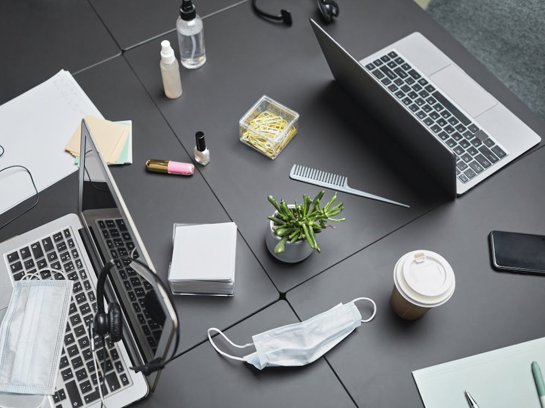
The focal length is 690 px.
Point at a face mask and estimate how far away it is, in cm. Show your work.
Location: (300, 338)
Opposite edges: (218, 353), (376, 313)
Size in pixels = sqrt((376 - 218)^2 + (353 - 313)^2) = 163 px
Actual size ≈ 23.2 cm
Depth = focal length * actual size / size in pixels = 690 * 23.2 / 163 = 98.2 cm
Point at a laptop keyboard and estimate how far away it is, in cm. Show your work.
Location: (438, 116)
Opposite edges: (380, 57), (491, 165)
Size in pixels = sqrt((491 - 380)^2 + (165 - 57)^2) = 155 px
Actual size ≈ 25.6 cm
Depth = focal length * actual size / size in pixels = 690 * 25.6 / 155 = 114.0 cm
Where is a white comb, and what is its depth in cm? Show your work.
Location: (333, 182)
Opposite edges: (291, 168), (409, 207)
Size in pixels = sqrt((409 - 291)^2 + (207 - 168)^2) = 124 px
Actual size ≈ 19.9 cm
Depth = focal length * actual size / size in pixels = 690 * 19.9 / 124 = 110.7 cm
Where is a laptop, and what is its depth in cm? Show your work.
Location: (432, 109)
Opposite edges: (310, 23), (509, 161)
Size in pixels = sqrt((509 - 310)^2 + (161 - 23)^2) = 242 px
Actual size ≈ 39.7 cm
Depth = focal length * actual size / size in pixels = 690 * 39.7 / 242 = 113.2 cm
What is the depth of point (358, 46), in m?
1.25
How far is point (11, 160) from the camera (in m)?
1.14
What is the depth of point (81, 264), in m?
1.03
